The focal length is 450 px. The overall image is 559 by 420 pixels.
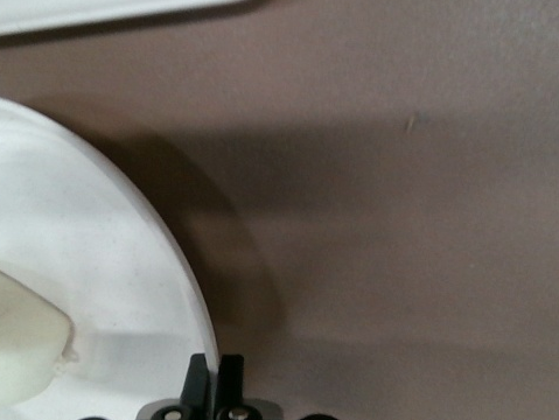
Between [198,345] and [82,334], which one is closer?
[198,345]

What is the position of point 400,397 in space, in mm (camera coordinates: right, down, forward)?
(41, 63, 154)

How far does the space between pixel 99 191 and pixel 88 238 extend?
0.024 meters

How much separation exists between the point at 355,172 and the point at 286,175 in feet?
0.072

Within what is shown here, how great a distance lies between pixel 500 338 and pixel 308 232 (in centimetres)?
6.6

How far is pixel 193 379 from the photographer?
0.138 metres

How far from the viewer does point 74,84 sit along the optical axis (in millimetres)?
163

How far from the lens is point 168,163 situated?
0.522ft

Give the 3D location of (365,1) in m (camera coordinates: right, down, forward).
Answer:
(0.024, -0.058, 0.128)

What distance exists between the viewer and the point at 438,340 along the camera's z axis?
0.479ft

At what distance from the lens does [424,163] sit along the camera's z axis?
5.28 inches

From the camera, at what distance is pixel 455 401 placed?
0.489ft

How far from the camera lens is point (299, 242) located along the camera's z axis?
152 mm

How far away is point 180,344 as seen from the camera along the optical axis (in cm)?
16.8

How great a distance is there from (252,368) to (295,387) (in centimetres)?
1.8

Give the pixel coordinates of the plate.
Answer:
(47, 191)

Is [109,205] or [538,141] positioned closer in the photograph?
[538,141]

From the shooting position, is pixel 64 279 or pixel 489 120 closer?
pixel 489 120
